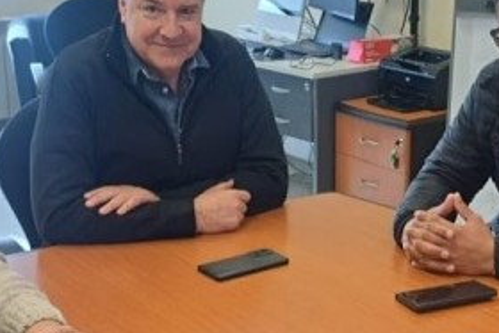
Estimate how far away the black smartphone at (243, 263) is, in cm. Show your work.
Opposite edges: (202, 274), (283, 254)
Real size across the view ≈ 16.0 cm
Apparent size = √((283 - 202)² + (274 - 254)²) = 83 px
Focal length ≈ 960 px
Distance = focal length · real size / apparent size = 960 · 16.0 / 83 = 185.1 cm
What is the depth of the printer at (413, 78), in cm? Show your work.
Opposite edges: (377, 78), (449, 78)
Real size across the view ≈ 31.2 cm
Apparent size = 449 - 377 = 72 px
Distance = focal length · real size / apparent size = 960 · 31.2 / 72 = 416.0 cm
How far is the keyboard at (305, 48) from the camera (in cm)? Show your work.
Opposite edges: (279, 47), (334, 50)
Real size across the view ≈ 26.9 cm
Apparent size = √((334 - 279)² + (50 - 47)²) = 55 px
Distance = focal length · real size / apparent size = 960 · 26.9 / 55 = 469.5 cm
